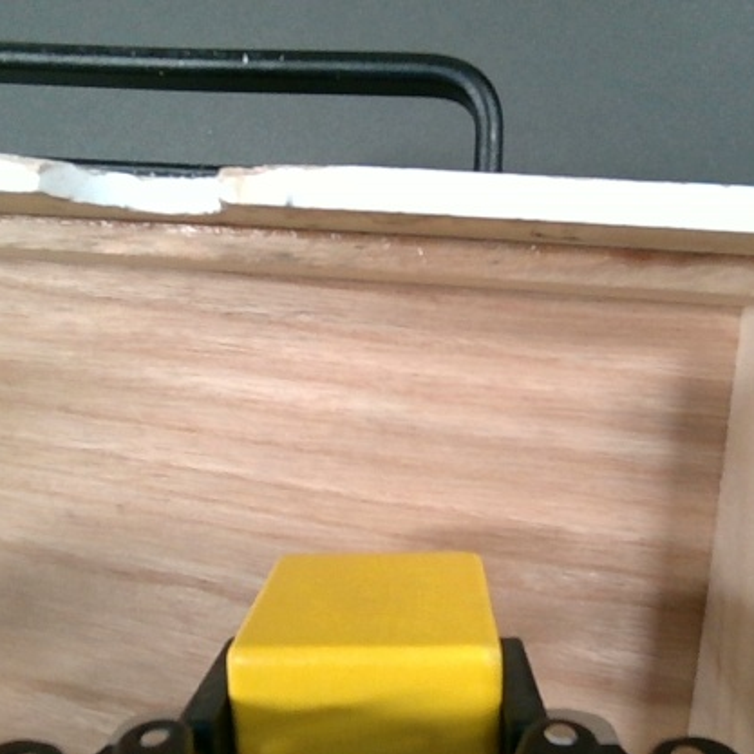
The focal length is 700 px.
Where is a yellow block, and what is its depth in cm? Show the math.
Location: (362, 655)
Endpoints: (234, 710), (498, 710)
Size in the image = 498 − 234 = 264 px
Real size ≈ 4.8 cm
Depth = focal length × real size ÷ size in the image = 700 × 4.8 ÷ 264 = 12.7 cm
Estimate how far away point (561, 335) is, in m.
0.230
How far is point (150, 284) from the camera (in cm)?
23.5
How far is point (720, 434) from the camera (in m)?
0.229
